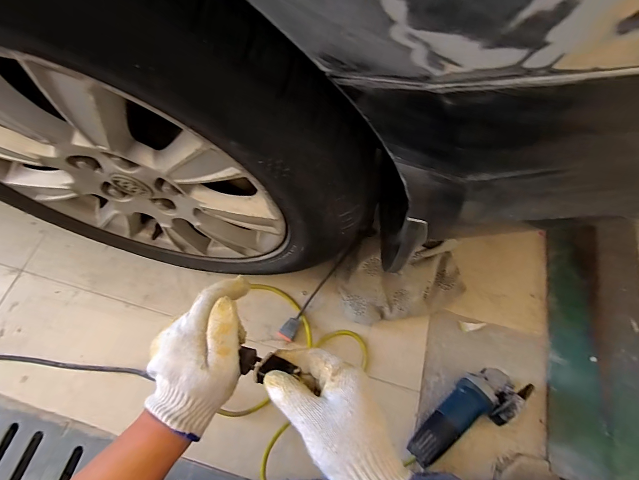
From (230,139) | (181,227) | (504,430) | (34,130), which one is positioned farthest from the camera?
(504,430)

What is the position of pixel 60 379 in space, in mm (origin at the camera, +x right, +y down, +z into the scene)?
(-534, 287, 675)

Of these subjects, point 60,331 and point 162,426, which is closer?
point 162,426

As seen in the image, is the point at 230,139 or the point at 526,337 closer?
the point at 230,139

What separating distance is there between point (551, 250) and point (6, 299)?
129.5cm

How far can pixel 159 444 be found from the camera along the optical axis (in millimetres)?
301

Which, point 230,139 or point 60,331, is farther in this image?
point 60,331

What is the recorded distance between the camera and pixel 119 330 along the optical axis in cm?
70.9

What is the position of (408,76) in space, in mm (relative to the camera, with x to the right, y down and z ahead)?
(47, -87, 175)

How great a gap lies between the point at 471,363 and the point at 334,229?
1.787 feet

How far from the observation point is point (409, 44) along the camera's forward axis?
0.158 metres

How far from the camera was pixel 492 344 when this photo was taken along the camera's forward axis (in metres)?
0.764

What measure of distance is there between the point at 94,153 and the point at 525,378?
0.913 metres

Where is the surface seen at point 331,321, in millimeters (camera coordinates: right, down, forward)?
(28, 186, 746)

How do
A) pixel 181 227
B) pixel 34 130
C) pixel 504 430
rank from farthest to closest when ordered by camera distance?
pixel 504 430
pixel 181 227
pixel 34 130

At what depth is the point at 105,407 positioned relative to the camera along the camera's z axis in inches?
26.07

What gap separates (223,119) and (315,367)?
0.248m

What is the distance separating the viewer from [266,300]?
74.9cm

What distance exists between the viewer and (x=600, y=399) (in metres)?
0.683

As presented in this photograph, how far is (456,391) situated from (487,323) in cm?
18.3

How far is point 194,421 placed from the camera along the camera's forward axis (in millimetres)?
316

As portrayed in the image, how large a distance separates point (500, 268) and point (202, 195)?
2.412ft

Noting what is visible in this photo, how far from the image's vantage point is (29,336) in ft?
2.295
